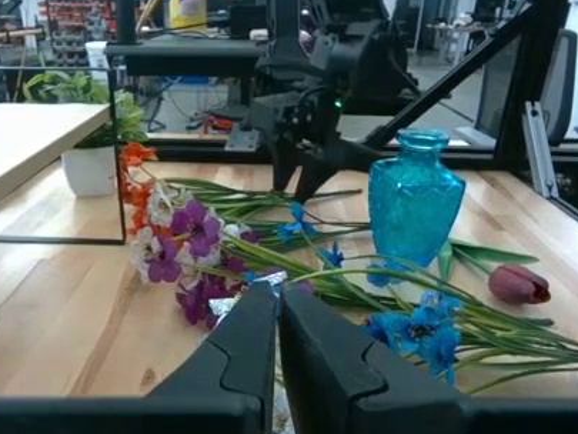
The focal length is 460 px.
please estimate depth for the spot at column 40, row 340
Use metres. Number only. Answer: 0.365
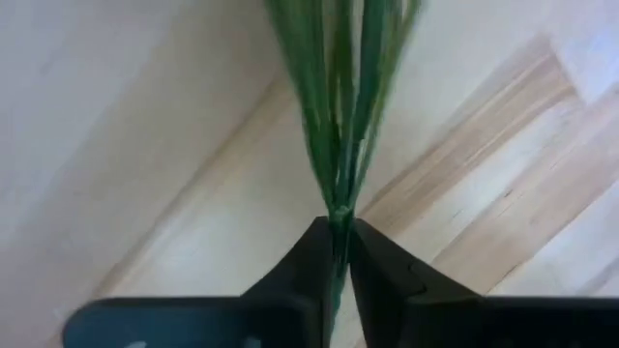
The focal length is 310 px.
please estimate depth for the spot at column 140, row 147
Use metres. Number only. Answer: 0.100
